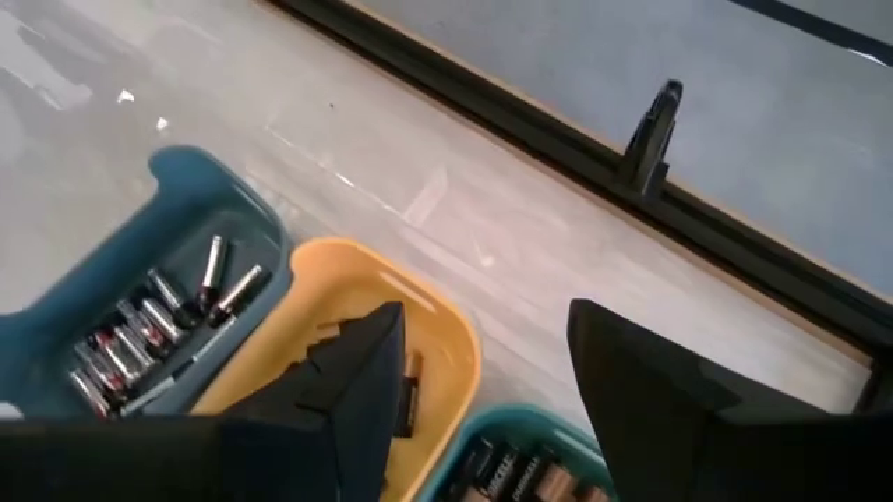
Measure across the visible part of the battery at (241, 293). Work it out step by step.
Real span: about 4.1 cm
Edge pixels: (209, 325), (264, 271)
Apparent span = sqrt((264 - 209)^2 + (325 - 271)^2) = 77 px
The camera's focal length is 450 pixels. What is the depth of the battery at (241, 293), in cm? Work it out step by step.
Depth = focal length * real span / apparent span = 450 * 4.1 / 77 = 24.0 cm
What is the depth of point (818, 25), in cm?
112.7
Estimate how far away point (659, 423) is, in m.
0.069
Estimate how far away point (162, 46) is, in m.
0.333
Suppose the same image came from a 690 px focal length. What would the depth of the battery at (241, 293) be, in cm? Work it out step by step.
Depth = focal length * real span / apparent span = 690 * 4.1 / 77 = 36.7 cm
